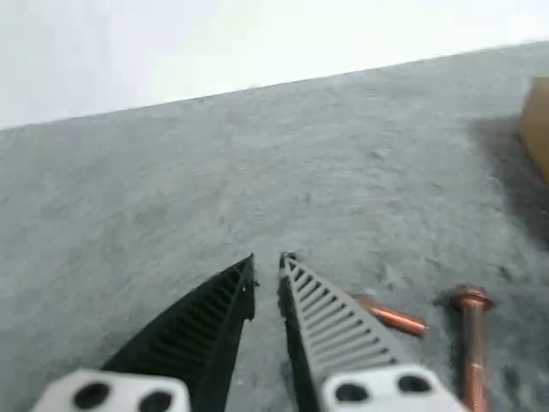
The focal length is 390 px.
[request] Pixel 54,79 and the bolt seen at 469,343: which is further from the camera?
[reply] Farther: pixel 54,79
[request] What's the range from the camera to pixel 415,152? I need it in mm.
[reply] Approximately 328 mm.
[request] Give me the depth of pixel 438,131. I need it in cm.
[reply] About 34.6 cm.
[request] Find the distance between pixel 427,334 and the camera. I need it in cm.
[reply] Maybe 21.0 cm.
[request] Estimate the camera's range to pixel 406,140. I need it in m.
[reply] I'd say 0.342 m.
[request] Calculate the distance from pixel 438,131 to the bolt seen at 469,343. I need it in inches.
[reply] Roughly 8.2 in.
